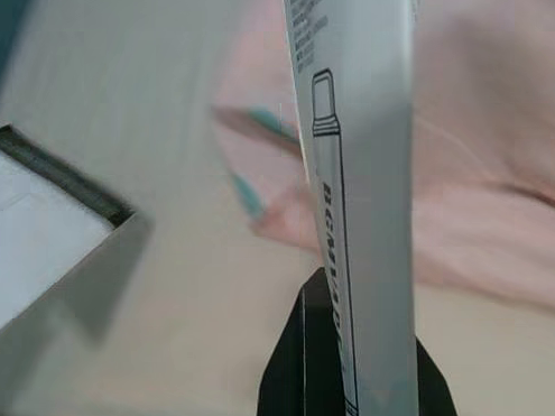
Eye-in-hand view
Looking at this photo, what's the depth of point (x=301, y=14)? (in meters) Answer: Somewhere near 0.066 meters.
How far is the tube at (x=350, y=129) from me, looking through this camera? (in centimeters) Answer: That's 5.5 centimeters.
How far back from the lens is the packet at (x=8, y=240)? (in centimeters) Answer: About 25.5 centimeters from the camera.
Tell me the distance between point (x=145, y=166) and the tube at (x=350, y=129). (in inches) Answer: ~16.9 inches
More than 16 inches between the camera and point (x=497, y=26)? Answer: No.
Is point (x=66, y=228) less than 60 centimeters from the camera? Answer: Yes.
